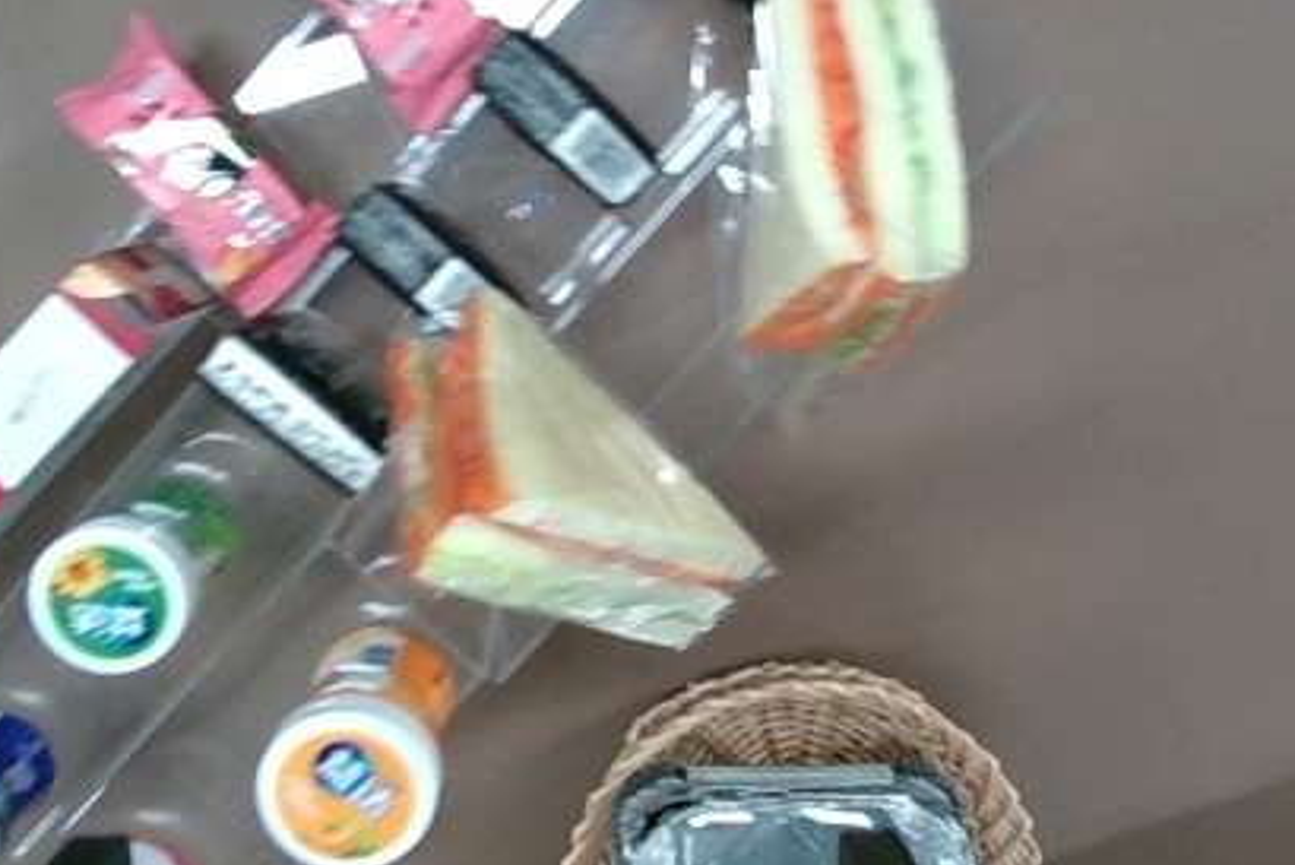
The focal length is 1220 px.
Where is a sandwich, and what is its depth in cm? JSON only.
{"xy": [549, 505], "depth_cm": 33.8}
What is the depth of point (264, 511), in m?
0.573
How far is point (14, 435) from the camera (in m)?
0.476
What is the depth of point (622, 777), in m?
0.561
